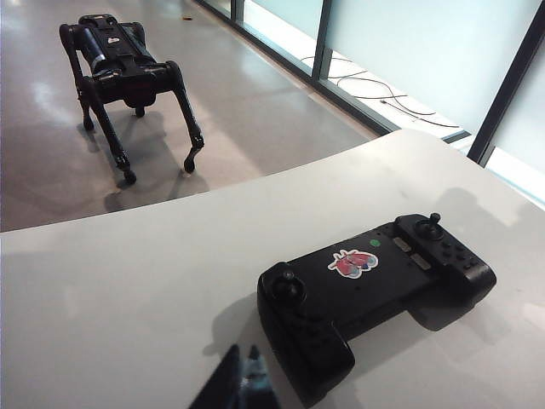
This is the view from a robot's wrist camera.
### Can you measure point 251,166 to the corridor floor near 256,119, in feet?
1.4

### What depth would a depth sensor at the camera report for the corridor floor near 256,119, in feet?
6.7

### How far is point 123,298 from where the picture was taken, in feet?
1.2

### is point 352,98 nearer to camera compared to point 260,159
No

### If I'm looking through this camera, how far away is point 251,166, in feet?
5.7

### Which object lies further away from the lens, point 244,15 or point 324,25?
point 244,15

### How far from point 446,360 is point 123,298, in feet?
1.0

